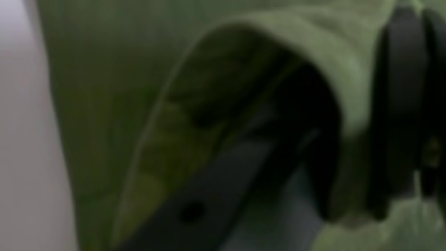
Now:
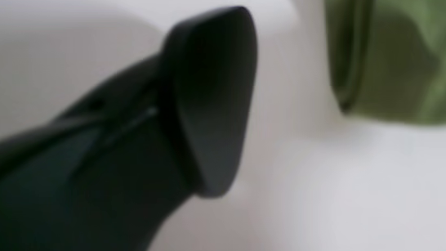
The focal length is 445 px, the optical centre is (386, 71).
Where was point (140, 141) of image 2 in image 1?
on the gripper
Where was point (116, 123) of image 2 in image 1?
on the gripper
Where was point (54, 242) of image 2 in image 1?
on the gripper
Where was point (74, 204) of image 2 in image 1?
on the gripper
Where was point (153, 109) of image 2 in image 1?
on the gripper
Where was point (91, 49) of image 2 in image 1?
out of view
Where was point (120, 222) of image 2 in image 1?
on the gripper
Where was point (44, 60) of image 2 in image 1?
out of view
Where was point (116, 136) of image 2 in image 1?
on the gripper
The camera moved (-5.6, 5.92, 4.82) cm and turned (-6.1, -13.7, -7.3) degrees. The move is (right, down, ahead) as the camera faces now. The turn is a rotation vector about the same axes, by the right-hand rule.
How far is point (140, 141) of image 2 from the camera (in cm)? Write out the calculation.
Same point in image 1: it moves with the camera, so can't triangulate
Depth ≈ 7.3 cm
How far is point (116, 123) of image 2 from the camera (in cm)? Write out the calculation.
Same point in image 1: it moves with the camera, so can't triangulate
Depth ≈ 6.8 cm
